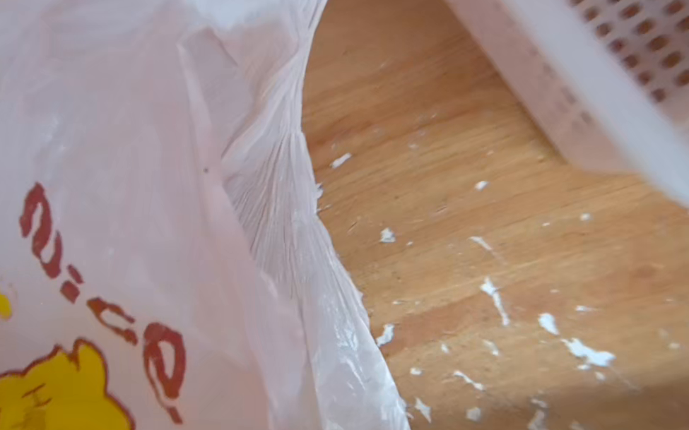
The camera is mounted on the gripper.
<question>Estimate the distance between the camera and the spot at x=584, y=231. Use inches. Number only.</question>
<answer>9.3</answer>
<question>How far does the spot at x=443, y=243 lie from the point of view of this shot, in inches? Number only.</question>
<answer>9.2</answer>
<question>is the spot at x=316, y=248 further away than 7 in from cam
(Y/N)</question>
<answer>Y</answer>
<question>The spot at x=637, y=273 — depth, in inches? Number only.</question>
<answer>9.1</answer>
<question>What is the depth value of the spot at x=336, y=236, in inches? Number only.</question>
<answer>9.3</answer>
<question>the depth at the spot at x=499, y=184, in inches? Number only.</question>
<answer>9.5</answer>
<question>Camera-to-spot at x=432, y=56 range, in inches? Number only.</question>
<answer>10.0</answer>
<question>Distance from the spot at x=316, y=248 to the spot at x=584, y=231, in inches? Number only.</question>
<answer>4.8</answer>
